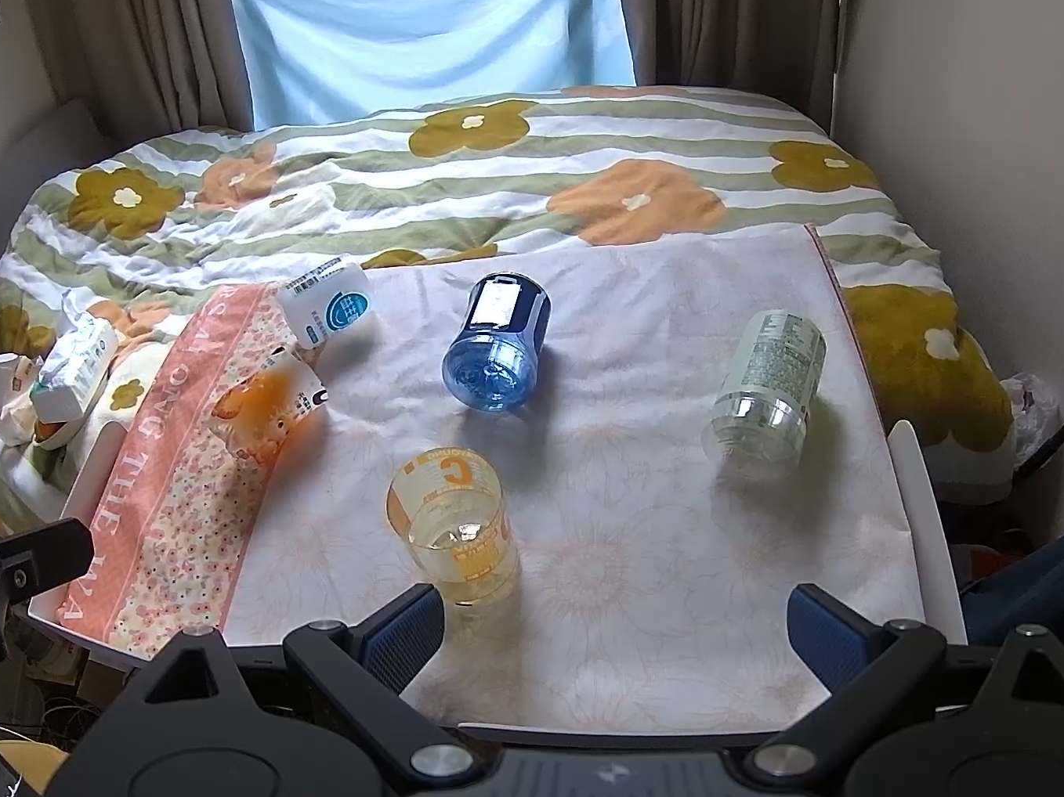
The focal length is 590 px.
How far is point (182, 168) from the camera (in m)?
1.053
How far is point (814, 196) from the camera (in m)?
0.869
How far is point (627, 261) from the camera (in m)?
0.505
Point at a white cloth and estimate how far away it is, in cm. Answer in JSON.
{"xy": [644, 616], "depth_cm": 31.9}
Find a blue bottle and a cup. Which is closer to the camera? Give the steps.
Blue bottle: at (492, 358), depth ≈ 37.3 cm
Cup: at (444, 499), depth ≈ 27.9 cm
Comparison: 27.9 < 37.3
Closer: cup
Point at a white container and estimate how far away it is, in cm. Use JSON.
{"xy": [327, 298], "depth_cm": 42.3}
